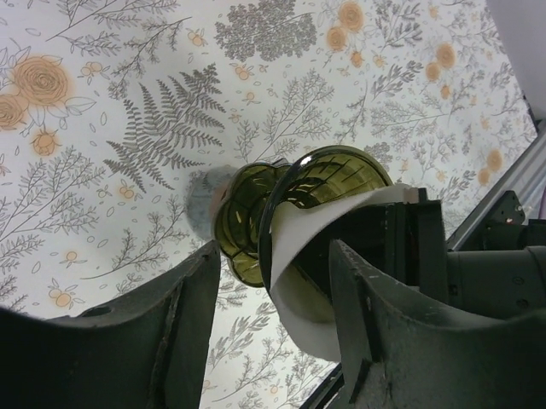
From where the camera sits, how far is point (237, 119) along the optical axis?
379 mm

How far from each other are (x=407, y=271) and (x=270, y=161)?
0.266 m

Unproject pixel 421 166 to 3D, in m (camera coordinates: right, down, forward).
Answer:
(0.215, -0.059, 0.501)

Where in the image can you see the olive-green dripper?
(257,221)

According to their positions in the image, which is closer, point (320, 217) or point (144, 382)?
point (144, 382)

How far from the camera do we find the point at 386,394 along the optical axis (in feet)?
0.248

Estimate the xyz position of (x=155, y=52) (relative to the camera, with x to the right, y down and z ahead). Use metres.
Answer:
(-0.125, -0.157, 0.339)

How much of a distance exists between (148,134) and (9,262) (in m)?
0.169

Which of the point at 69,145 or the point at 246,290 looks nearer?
the point at 69,145

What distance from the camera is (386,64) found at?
466 millimetres

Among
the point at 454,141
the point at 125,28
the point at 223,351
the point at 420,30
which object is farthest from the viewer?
the point at 454,141

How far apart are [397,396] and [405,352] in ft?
0.051

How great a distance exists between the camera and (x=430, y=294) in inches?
5.18

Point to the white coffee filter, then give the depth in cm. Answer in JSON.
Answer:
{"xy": [288, 236], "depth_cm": 18.6}

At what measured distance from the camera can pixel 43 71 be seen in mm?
300

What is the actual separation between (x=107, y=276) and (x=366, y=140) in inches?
13.99

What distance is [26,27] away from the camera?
0.294 metres

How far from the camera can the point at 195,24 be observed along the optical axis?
1.164ft

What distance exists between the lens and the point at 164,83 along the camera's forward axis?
0.344m
